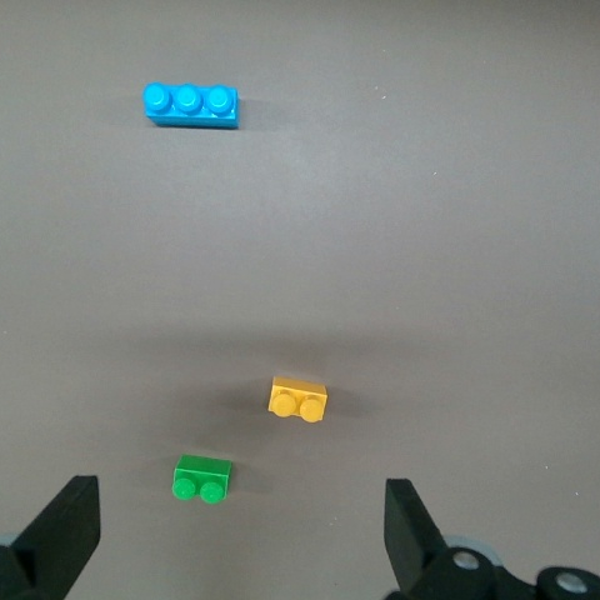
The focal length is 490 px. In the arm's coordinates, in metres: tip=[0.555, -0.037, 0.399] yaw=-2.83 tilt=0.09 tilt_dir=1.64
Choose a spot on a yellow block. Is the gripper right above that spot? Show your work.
Yellow block: pixel (294, 399)
Spot straight below the gripper: (273, 299)
Error right in the image ≈ 0.022 m
Error up in the image ≈ -0.105 m
Image right, in the arm's axes = (cos(yaw), sin(yaw)) = (cos(-2.83), sin(-2.83)) = (-0.952, -0.307)
Image up, in the arm's axes = (-sin(yaw), cos(yaw)) = (0.307, -0.952)
Move = error right × image right + error up × image up = 0.022 × (-0.952, -0.307) + (-0.105) × (0.307, -0.952) = (-0.053, 0.093) m
New position = tip + move = (0.555, -0.037) + (-0.053, 0.093) = (0.502, 0.056) m
Distance to move = √((-0.053)² + 0.093²) = 0.107 m
Lined up (within 0.02 m)? 0.107 ≥ 0.02, so no
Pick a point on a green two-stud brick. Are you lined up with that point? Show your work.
Green two-stud brick: pixel (200, 475)
Spot straight below the gripper: (273, 299)
Error right in the image ≈ -0.086 m
Error up in the image ≈ -0.196 m
Image right, in the arm's axes = (cos(yaw), sin(yaw)) = (cos(-2.83), sin(-2.83)) = (-0.952, -0.307)
Image up, in the arm's axes = (-sin(yaw), cos(yaw)) = (0.307, -0.952)
Move = error right × image right + error up × image up = -0.086 × (-0.952, -0.307) + (-0.196) × (0.307, -0.952) = (0.022, 0.213) m
New position = tip + move = (0.555, -0.037) + (0.022, 0.213) = (0.577, 0.176) m
Distance to move = √(0.022² + 0.213²) = 0.214 m
Lined up (within 0.02 m)? 0.214 ≥ 0.02, so no
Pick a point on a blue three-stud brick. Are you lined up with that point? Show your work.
Blue three-stud brick: pixel (186, 105)
Spot straight below the gripper: (273, 299)
Error right in the image ≈ -0.083 m
Error up in the image ≈ 0.208 m
Image right, in the arm's axes = (cos(yaw), sin(yaw)) = (cos(-2.83), sin(-2.83)) = (-0.952, -0.307)
Image up, in the arm's axes = (-sin(yaw), cos(yaw)) = (0.307, -0.952)
Move = error right × image right + error up × image up = -0.083 × (-0.952, -0.307) + 0.208 × (0.307, -0.952) = (0.143, -0.173) m
New position = tip + move = (0.555, -0.037) + (0.143, -0.173) = (0.698, -0.210) m
Distance to move = √(0.143² + (-0.173)²) = 0.224 m
Lined up (within 0.02 m)? 0.224 ≥ 0.02, so no
